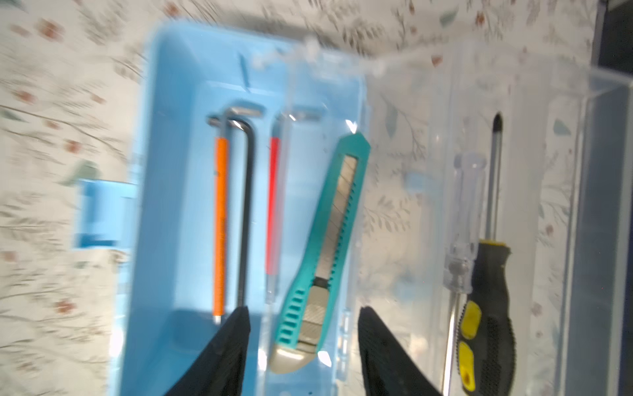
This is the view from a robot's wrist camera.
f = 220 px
Operator: dist point [335, 47] to the tool kit at [165, 136]? Give it in m.
Robot: 0.189 meters or so.
Operator: How far away does the blue latch at [99, 212] sit from the point where this was shot? Give it in m.
Robot: The blue latch at [99, 212] sits about 0.161 meters away.
Operator: Please give distance of point [305, 21] from point [385, 17]. Give it in m.
Robot: My estimate is 0.091 meters.
Operator: How far from the camera would you say the tool kit at [165, 136] is? Give it in m.
Robot: Estimated at 0.174 meters.
Operator: Which has the larger depth value, point [305, 21] or point [101, 186]?
Robot: Point [305, 21], by depth.
Operator: nearer the camera? point [405, 151] or point [148, 360]
Robot: Point [148, 360] is closer.
